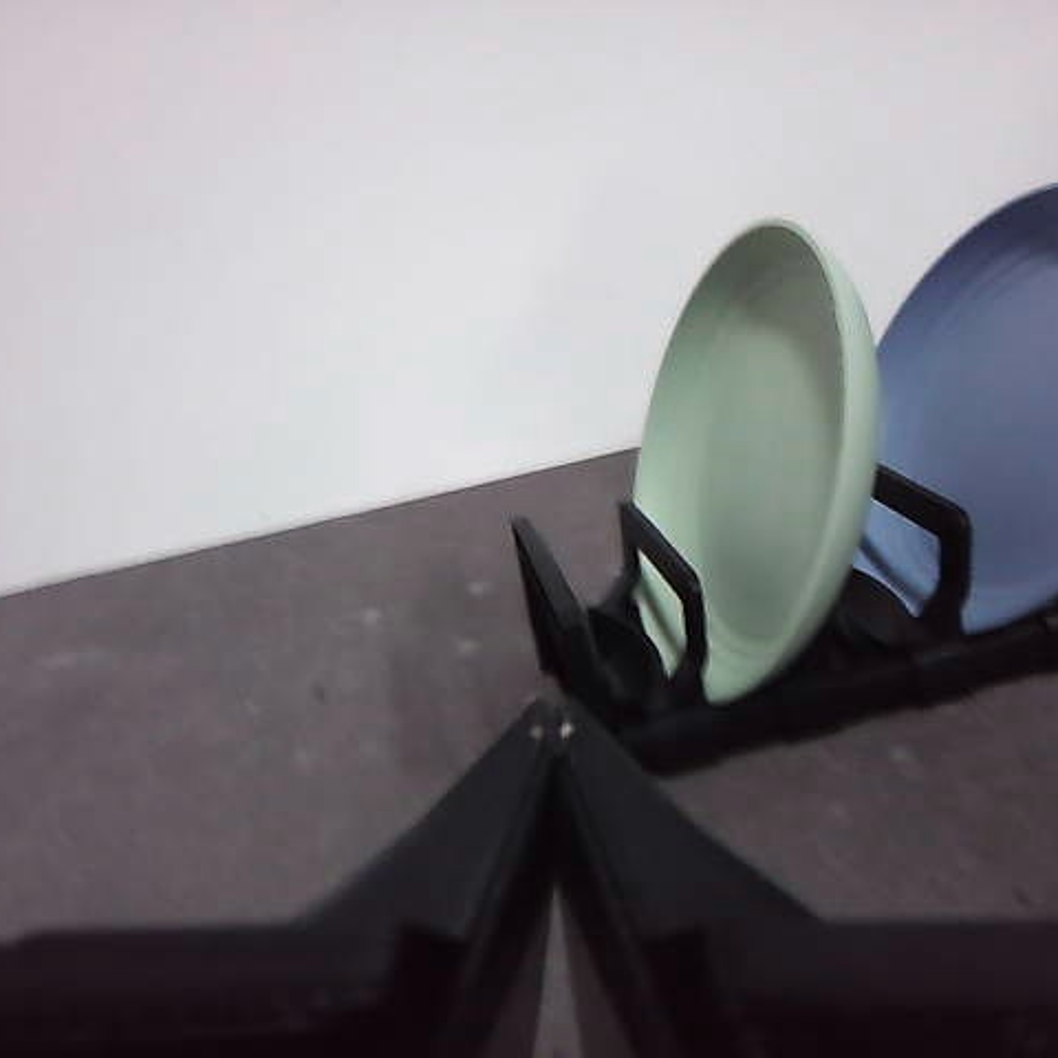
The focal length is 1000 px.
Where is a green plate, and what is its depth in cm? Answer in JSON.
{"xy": [759, 452], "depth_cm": 43.4}
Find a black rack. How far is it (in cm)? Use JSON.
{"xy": [880, 660], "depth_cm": 40.7}
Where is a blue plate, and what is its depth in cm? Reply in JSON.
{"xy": [1043, 358], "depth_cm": 43.7}
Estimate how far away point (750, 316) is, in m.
0.446
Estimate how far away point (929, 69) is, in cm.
74.4
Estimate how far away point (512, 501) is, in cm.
71.8
